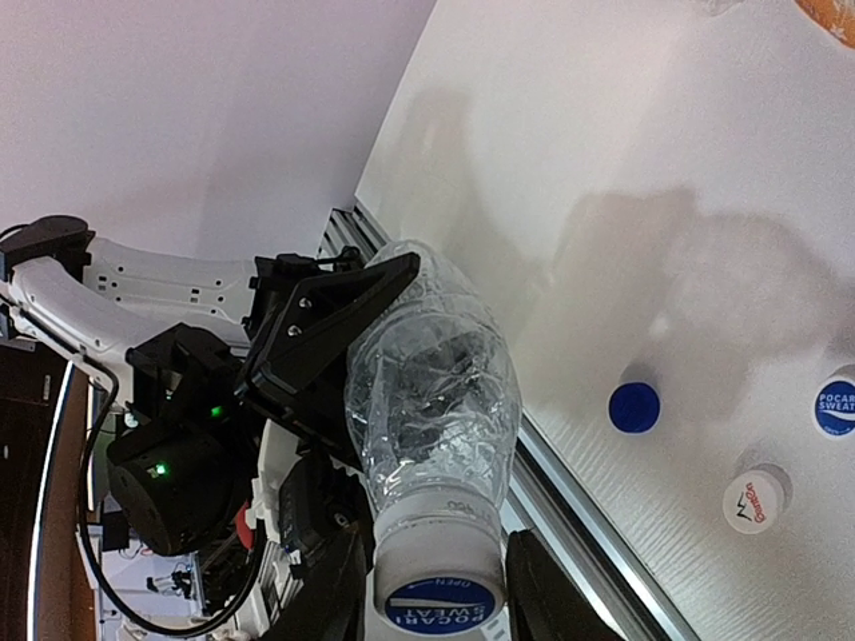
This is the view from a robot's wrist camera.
Which gripper side, left or right, should face the blue cap at [633, 406] for a sideways push, as the camera sees it?
Answer: right
To drag the white cap at [755, 500] toward the centre of the photo, which way should it be pulled, right or left?
Answer: left
